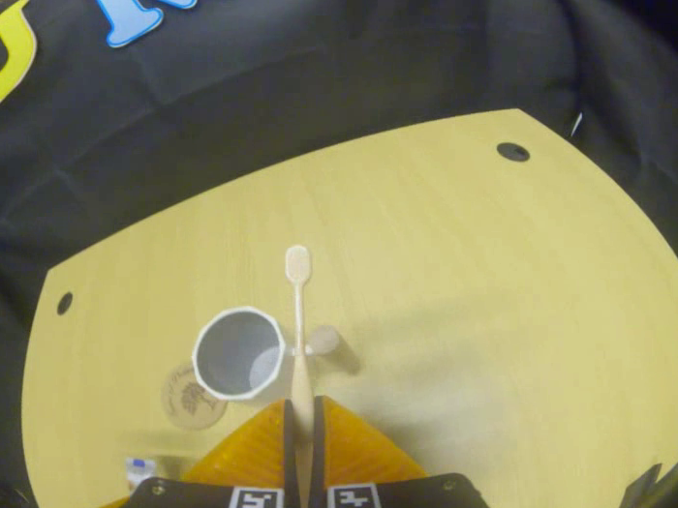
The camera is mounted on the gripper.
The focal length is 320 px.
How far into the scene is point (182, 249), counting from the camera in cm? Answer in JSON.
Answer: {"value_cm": 46.0}
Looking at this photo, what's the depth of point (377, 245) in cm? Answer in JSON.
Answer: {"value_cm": 38.5}
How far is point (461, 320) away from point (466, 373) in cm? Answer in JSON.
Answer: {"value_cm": 6.2}
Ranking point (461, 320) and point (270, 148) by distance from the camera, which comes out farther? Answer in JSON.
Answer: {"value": "point (270, 148)"}
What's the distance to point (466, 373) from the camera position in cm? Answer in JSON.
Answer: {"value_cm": 26.3}
